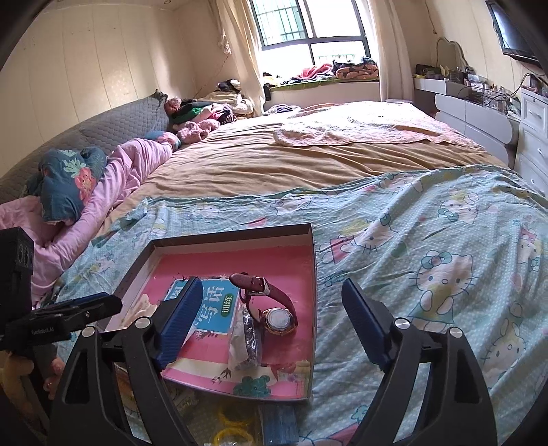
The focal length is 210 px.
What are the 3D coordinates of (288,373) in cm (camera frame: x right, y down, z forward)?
(1.6, 14.3, 16.7)

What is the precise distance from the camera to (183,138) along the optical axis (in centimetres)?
140.2

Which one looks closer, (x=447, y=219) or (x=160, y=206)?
(x=447, y=219)

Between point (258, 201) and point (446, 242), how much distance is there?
370 mm

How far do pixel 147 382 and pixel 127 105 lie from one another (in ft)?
7.340

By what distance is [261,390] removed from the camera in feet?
0.512

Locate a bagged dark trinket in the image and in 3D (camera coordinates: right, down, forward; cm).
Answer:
(250,337), at (-2.0, 10.3, 17.5)

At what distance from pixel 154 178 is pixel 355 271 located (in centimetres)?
98.4

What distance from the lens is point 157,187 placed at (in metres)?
0.757

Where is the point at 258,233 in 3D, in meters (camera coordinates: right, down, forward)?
(-0.021, 0.012, 0.314)

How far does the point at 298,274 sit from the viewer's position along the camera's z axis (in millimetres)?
269

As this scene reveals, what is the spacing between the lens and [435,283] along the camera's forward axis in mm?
184

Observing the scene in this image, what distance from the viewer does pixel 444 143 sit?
487 mm

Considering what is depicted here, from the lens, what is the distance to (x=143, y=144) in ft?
3.025

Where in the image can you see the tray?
(310, 260)

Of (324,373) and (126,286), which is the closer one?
(324,373)

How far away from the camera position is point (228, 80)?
224.9cm

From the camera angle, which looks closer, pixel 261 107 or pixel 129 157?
pixel 129 157

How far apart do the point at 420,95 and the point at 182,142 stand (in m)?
2.558

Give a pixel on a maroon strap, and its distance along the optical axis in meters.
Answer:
[274,309], 0.218 meters
